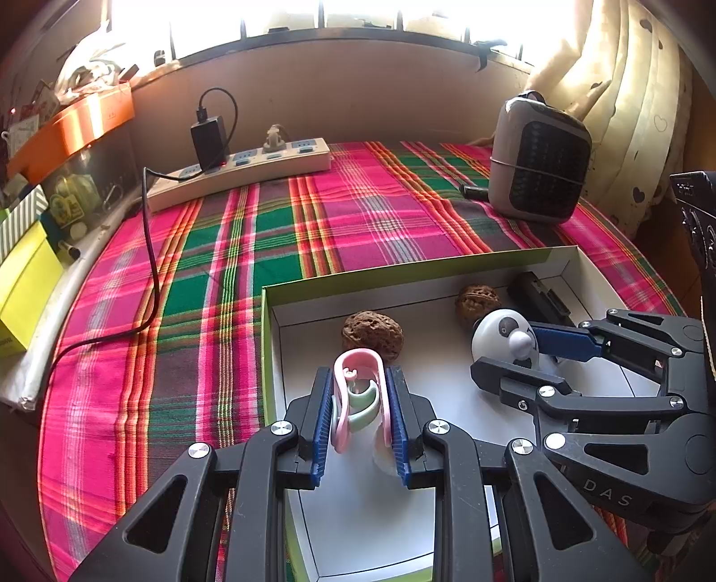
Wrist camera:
- Work out how far the white box near (403, 275) is from the camera's viewpoint. Report lengths in cm. Number only.
= 15.4
- Please tell me the depth of the pink clip near (342, 414) as seen from the camera. Report lengths in cm. Number only.
= 10.2
- In this picture, how far from the camera is the surface at (240, 286), in cm? Number only.
= 18.7
- Estimate how far the white box near (403, 275) lies from the pink clip near (342, 414) in the physical scene. Report lengths in cm. Number only.
= 8.5
- Looking at this photo, what's the depth of the surface at (426, 244), in cm? Number only.
= 21.7
- Say the depth of the surface at (369, 412). Report lengths in cm. Number only.
= 10.4
- Determine whether the surface at (547, 145) is positioned at a distance of less than 8.5cm from the camera. Yes or no?
= no
